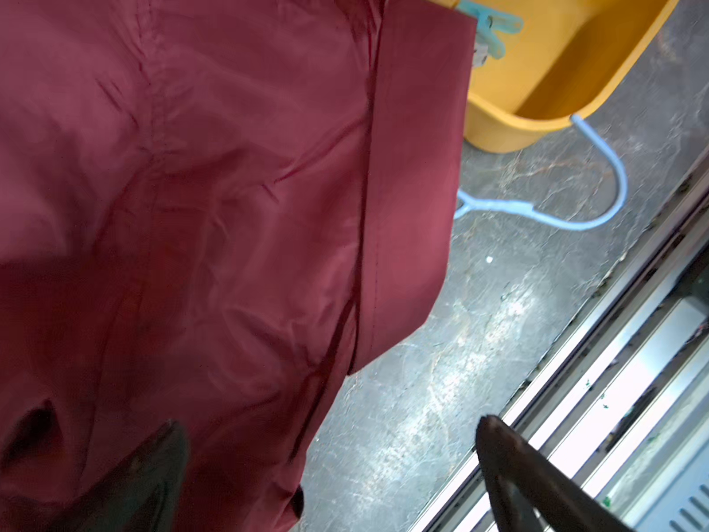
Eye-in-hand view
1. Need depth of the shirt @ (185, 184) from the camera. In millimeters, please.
134
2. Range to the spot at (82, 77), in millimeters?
123
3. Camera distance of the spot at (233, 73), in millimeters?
136
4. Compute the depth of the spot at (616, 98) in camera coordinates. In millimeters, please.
264
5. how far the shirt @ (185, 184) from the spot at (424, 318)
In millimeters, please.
126
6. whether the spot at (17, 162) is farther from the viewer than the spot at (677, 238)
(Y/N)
N
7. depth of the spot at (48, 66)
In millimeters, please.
116
